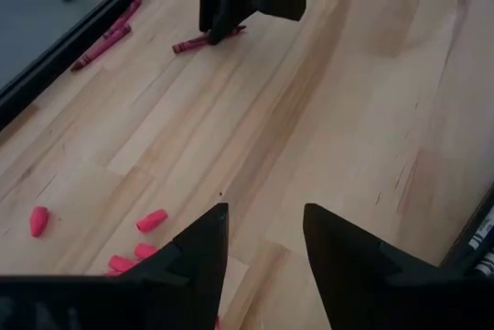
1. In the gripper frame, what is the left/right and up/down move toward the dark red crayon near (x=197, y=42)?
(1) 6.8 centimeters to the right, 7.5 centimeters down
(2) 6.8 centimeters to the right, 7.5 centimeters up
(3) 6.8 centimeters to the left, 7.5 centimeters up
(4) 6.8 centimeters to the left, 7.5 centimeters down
3
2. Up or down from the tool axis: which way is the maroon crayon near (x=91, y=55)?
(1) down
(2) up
2
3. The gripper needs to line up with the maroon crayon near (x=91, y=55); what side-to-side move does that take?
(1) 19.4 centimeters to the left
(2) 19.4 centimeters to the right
1
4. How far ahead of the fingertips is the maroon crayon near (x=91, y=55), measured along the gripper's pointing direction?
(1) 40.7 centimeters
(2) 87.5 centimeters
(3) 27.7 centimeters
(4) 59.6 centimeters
3
